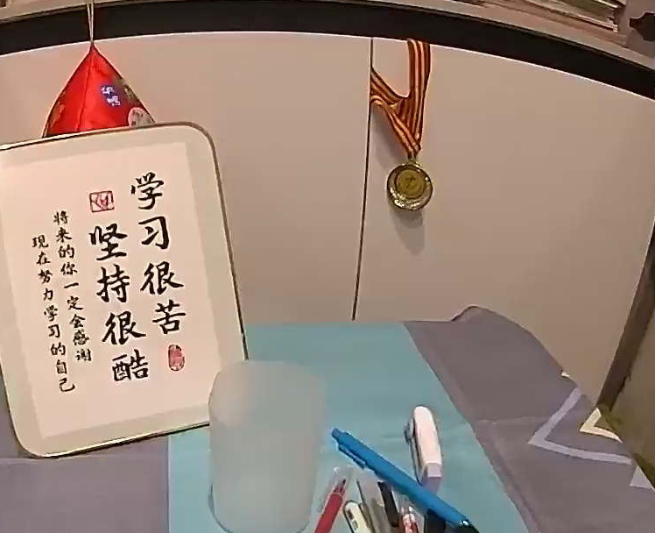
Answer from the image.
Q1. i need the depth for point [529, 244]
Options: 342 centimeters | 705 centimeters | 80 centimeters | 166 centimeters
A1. 80 centimeters

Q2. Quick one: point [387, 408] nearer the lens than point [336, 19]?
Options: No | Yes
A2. Yes

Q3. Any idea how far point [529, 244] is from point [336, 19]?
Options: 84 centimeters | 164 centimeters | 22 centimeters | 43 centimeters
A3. 43 centimeters

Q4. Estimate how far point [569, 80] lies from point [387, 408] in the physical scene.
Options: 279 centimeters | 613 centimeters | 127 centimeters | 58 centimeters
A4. 58 centimeters

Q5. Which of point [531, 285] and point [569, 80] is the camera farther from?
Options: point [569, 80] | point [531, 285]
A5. point [531, 285]

